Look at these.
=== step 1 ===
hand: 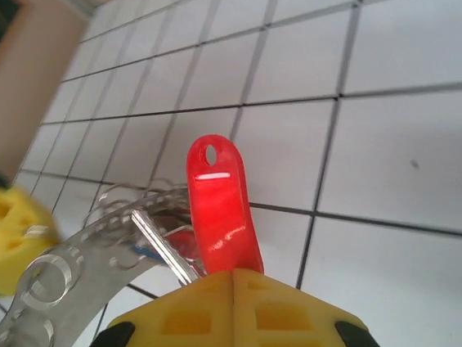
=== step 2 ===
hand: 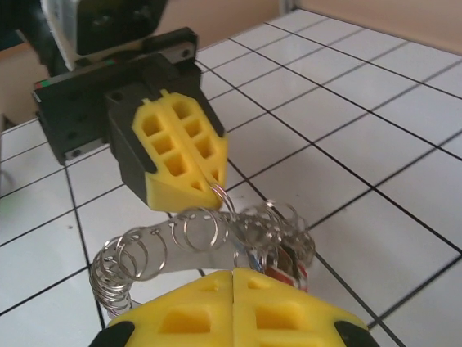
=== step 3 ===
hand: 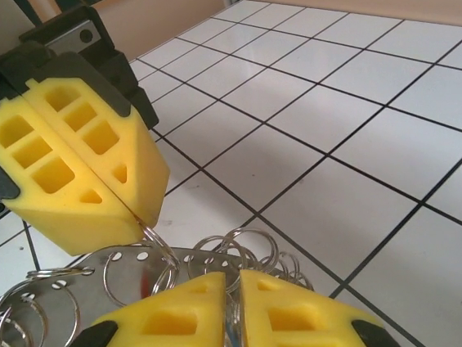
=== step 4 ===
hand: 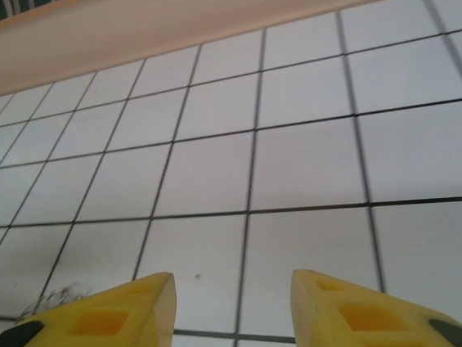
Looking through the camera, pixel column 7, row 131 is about 53.3 centimetres away.
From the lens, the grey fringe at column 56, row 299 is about 29.9 centimetres away.
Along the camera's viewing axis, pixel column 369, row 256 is 23.4 centimetres out.
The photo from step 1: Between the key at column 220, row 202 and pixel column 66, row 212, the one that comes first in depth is the key at column 220, row 202.
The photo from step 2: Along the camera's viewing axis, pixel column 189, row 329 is 7.3 centimetres out.
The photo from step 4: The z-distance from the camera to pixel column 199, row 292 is 25.9 centimetres.
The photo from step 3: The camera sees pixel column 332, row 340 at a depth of 5.8 centimetres.
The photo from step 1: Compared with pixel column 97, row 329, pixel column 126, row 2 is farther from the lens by 30.2 centimetres.
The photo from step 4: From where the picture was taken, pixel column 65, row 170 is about 41.5 centimetres away.
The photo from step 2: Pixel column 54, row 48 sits 19.4 centimetres from the camera.
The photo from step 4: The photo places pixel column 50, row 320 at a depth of 6.5 centimetres.
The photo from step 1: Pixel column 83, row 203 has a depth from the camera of 43.5 centimetres.
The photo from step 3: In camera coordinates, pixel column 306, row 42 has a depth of 52.5 centimetres.
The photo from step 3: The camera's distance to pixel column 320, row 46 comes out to 50.4 centimetres.
